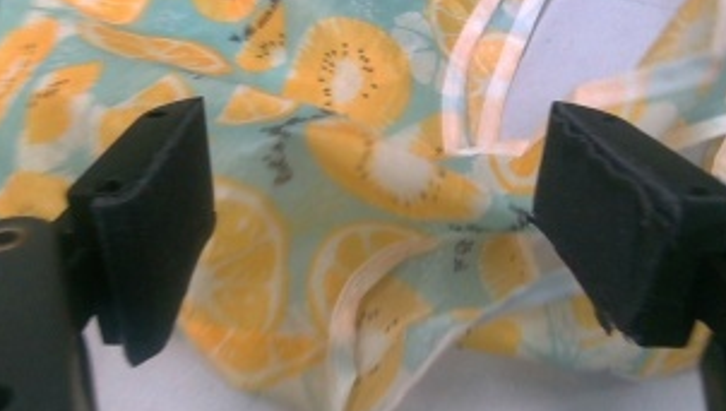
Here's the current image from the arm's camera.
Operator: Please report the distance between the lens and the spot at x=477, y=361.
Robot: I'd estimate 15.7 centimetres.
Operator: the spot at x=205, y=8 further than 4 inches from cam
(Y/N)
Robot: Y.
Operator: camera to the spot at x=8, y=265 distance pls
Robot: Its depth is about 6.8 centimetres.
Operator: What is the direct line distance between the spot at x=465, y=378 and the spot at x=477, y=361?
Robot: The distance is about 0.6 centimetres.
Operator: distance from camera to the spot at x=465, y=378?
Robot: The spot at x=465, y=378 sits about 15.5 centimetres away.
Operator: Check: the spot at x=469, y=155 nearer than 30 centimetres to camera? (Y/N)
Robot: Y.
